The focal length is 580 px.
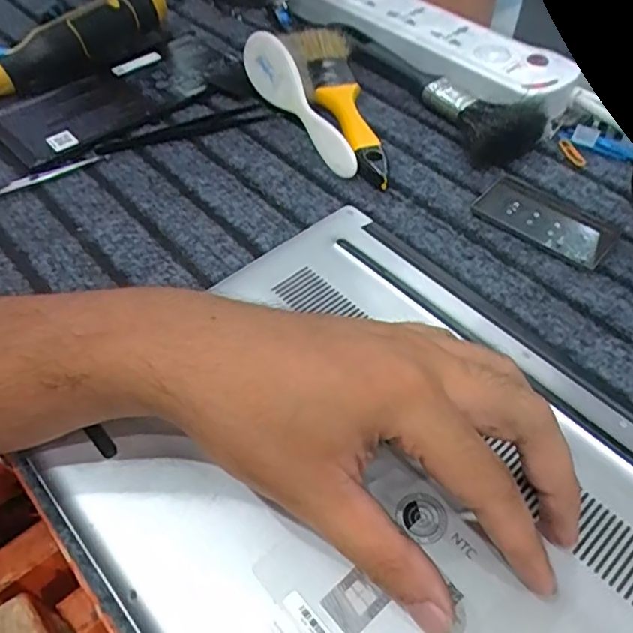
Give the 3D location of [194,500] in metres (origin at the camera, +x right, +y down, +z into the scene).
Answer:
(-0.048, 0.073, 0.230)

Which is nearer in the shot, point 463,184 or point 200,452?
point 200,452

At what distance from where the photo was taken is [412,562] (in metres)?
0.190

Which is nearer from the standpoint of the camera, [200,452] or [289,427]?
[289,427]

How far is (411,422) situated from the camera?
18.0 centimetres

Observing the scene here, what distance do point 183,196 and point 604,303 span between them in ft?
0.849

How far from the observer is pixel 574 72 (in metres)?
0.416

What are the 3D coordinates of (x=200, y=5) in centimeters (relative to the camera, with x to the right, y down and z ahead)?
(-11.0, -29.5, 55.3)

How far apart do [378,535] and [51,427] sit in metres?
0.127

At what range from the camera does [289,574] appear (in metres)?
0.211

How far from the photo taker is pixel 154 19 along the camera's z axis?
1.600 ft

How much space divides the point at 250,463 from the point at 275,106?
306 millimetres

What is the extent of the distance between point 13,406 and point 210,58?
0.363 meters

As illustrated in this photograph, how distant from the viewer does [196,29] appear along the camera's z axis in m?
0.524

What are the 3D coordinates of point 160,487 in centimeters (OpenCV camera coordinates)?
(-6.2, 6.8, 23.4)

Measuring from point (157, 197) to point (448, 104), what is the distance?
8.44 inches

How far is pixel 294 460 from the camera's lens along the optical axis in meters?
0.188

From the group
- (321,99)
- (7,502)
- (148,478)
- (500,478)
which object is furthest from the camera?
(321,99)

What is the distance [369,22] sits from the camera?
459 mm

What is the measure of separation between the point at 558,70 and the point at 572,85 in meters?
0.015

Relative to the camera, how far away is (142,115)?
417 mm

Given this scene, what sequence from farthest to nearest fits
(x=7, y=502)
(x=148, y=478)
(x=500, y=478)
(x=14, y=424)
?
1. (x=7, y=502)
2. (x=148, y=478)
3. (x=14, y=424)
4. (x=500, y=478)

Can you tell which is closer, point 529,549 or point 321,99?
point 529,549
